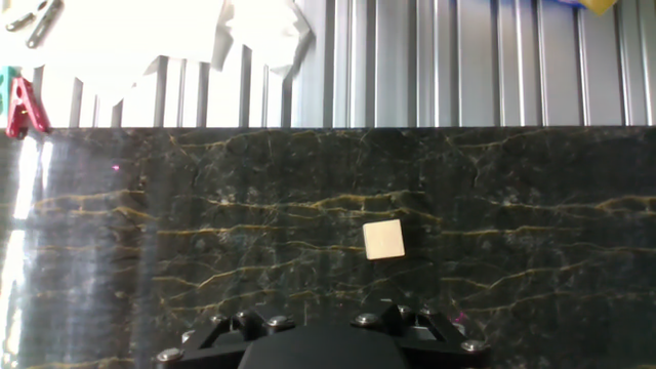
Q1. Wider than 7 centimetres? I mean the small block at 383,236.
(1) No
(2) Yes
A1. (1) No

Q2. Distance from the small block at 383,236 to the teal clip at 10,73?
(1) 74.8 centimetres
(2) 37.8 centimetres
A2. (2) 37.8 centimetres

Q3. From this vantage point, how far off is the small block at 383,236?
(1) 24.8 centimetres
(2) 62.9 centimetres
(3) 39.5 centimetres
(4) 15.6 centimetres
A3. (3) 39.5 centimetres

Q4. depth from camera for the teal clip at 10,73
(1) 139.2 centimetres
(2) 43.5 centimetres
(3) 77.8 centimetres
A4. (2) 43.5 centimetres

